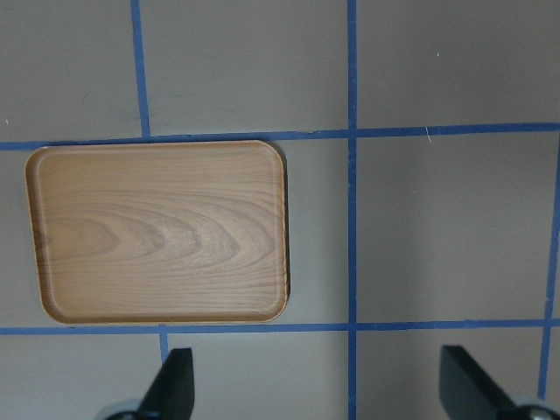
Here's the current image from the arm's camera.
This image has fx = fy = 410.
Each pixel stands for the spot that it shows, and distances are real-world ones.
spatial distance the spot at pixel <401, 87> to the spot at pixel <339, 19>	10.3 cm
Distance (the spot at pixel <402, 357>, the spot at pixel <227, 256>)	25.8 cm
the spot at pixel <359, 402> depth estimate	53.2 cm
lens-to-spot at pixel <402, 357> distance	52.0 cm
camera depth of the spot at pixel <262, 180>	48.6 cm
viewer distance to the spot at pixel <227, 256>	50.3 cm
